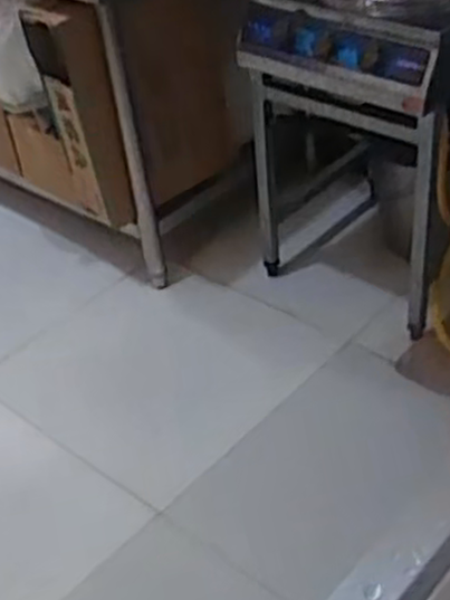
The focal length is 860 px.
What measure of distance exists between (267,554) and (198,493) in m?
0.172

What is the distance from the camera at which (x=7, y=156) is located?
2.138 m

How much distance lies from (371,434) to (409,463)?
0.303 feet

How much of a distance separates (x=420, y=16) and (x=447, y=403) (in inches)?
27.99

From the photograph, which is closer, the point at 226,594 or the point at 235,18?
the point at 226,594

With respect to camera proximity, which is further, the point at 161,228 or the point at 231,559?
the point at 161,228

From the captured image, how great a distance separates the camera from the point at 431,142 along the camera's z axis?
1538mm

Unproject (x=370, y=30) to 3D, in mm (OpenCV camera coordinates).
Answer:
(255, -471, 1532)

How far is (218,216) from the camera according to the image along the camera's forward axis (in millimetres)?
2035

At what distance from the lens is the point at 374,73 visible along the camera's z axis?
149.9 centimetres

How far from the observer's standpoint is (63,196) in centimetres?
205.7

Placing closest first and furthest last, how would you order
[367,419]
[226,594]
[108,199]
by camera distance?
[226,594] → [367,419] → [108,199]

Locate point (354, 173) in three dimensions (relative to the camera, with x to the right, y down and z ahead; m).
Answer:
(0.325, -0.315, 2.174)

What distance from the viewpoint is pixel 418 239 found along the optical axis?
165.9 centimetres

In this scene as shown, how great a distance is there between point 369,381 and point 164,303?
54.9 cm

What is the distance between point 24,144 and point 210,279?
0.548 meters

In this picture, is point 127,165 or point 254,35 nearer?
point 254,35

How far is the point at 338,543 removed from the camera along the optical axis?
1.435 m

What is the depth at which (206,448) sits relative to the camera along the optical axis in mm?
1960

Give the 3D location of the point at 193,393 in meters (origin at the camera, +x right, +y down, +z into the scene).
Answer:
(-0.072, 0.217, 1.969)

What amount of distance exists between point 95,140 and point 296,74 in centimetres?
46.3

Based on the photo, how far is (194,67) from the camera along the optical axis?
1.909 m

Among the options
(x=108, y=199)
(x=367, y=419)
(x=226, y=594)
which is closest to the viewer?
(x=226, y=594)
